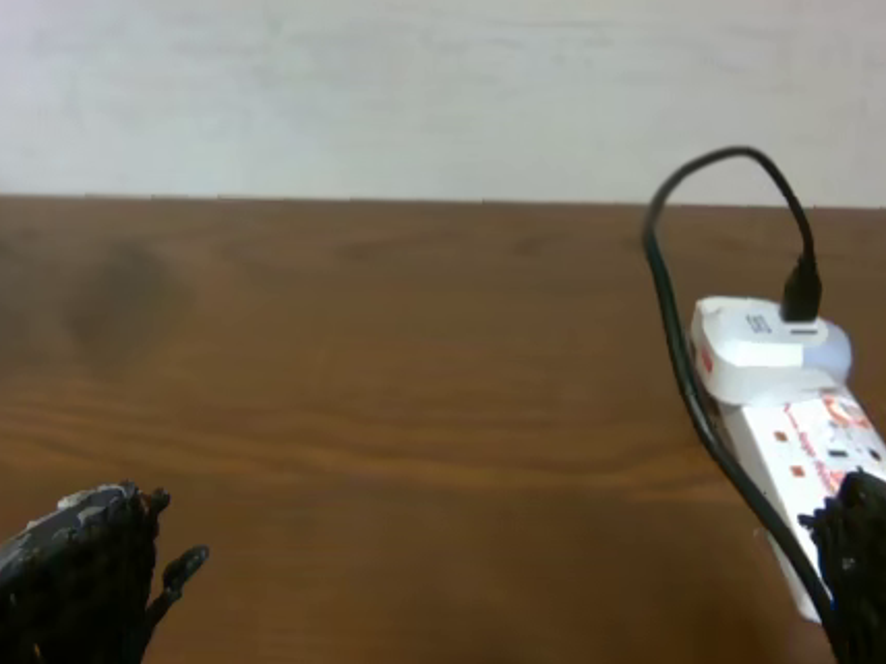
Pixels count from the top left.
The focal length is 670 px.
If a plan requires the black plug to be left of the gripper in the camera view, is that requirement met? no
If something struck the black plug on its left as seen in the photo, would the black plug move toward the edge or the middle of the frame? the edge
